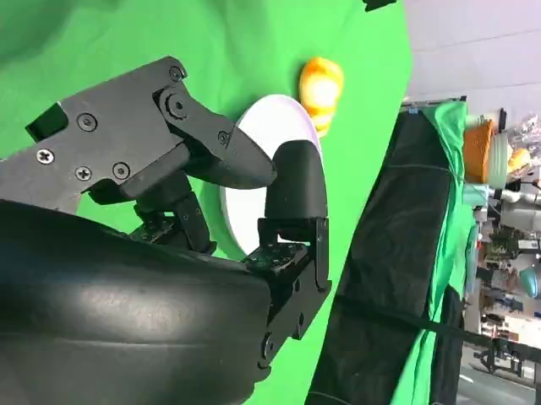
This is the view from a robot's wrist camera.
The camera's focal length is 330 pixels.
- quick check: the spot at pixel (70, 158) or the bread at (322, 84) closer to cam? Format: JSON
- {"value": "spot at pixel (70, 158)"}
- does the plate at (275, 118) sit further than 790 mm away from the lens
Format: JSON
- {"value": false}
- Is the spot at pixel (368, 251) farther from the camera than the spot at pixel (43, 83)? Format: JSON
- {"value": true}
